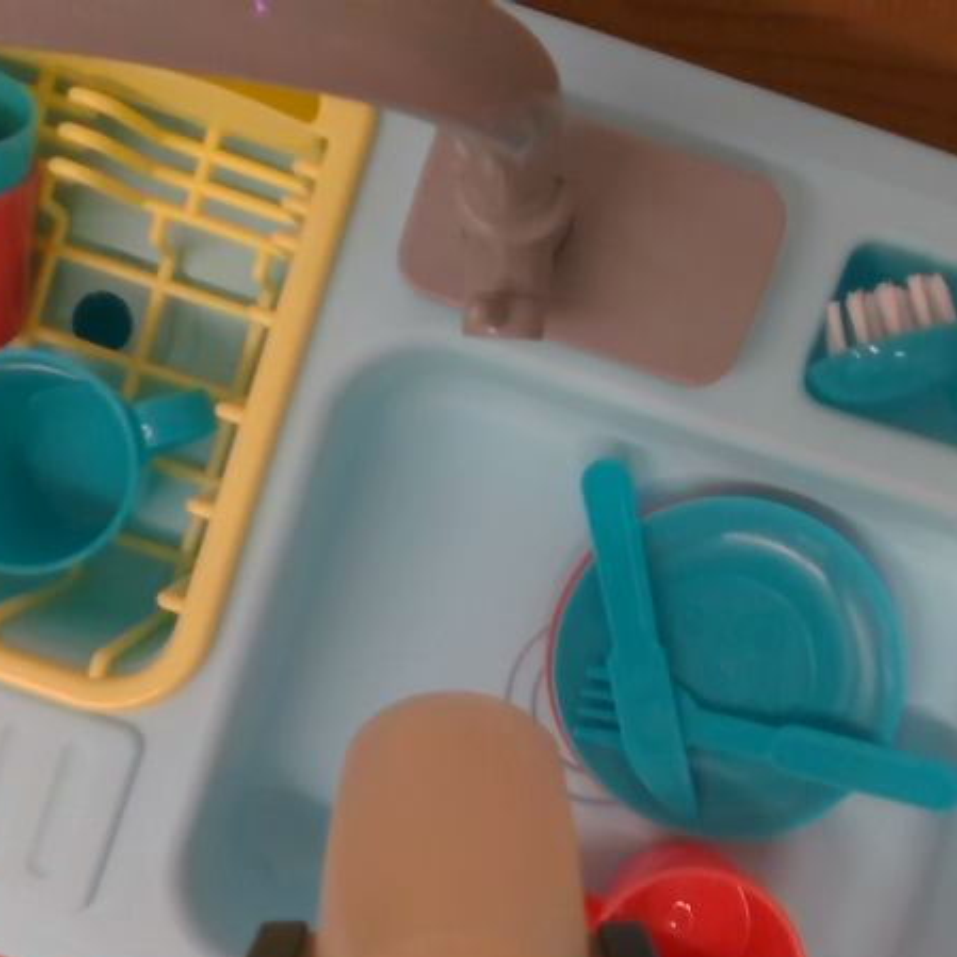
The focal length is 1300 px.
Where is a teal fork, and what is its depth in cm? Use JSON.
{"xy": [631, 640], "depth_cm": 37.4}
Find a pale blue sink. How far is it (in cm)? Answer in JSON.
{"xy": [384, 491], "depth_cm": 38.7}
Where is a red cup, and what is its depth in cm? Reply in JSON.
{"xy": [704, 936], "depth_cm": 38.5}
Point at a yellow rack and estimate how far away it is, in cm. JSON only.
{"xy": [224, 491], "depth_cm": 32.3}
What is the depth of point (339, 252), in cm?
32.0
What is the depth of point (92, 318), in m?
0.391
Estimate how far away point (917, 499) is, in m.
0.327
